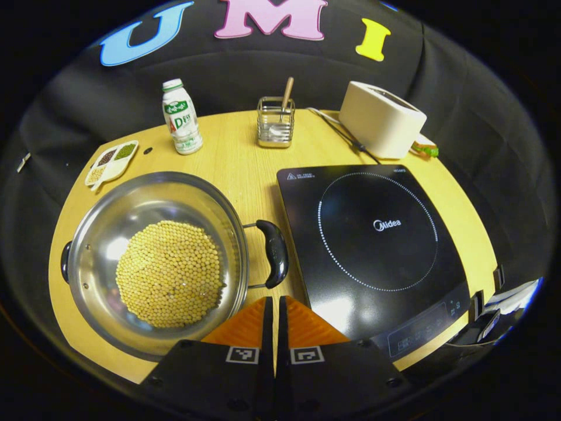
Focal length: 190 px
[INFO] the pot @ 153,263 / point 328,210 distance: 0.251 m
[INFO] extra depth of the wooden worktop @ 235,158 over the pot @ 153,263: 0.159 m
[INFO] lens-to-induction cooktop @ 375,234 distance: 0.202 m
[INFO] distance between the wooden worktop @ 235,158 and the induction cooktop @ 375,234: 0.308 m
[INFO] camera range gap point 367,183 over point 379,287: 0.084 m
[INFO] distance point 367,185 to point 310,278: 0.167 m
